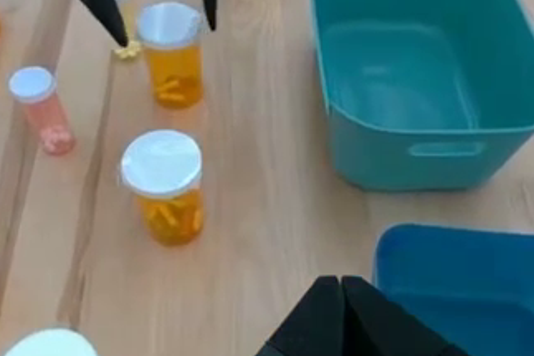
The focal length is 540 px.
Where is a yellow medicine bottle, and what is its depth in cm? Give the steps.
Position in the image: (162, 154)
Opposite edges: (130, 188), (199, 186)
Span in pixels = sqrt((199 - 130)**2 + (188 - 186)**2) = 69 px
Actual span ~ 3.8 cm
Depth = focal length * actual span / span in pixels = 540 * 3.8 / 69 = 29.7 cm
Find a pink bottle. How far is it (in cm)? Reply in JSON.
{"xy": [30, 85], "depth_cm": 33.2}
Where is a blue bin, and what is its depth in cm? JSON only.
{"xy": [516, 293], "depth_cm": 32.6}
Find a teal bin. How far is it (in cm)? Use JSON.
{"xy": [435, 72], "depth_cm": 44.2}
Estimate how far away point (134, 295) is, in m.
0.33
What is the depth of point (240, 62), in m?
0.44
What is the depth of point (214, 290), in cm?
32.9
